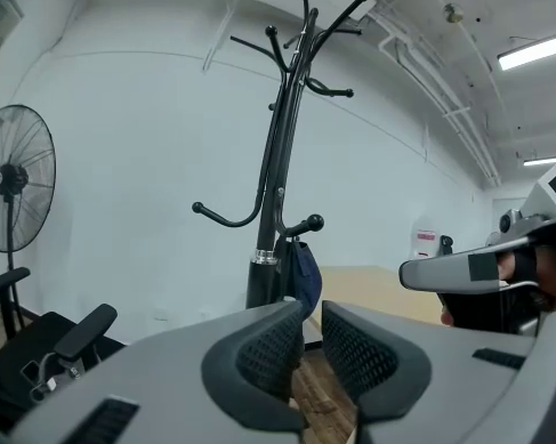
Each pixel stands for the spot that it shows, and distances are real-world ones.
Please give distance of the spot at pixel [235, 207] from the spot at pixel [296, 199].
18.0 inches

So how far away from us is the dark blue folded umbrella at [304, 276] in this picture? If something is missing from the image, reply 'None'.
13.4 inches

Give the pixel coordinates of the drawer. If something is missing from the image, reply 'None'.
None

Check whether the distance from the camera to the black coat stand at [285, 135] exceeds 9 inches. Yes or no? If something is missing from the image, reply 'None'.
Yes

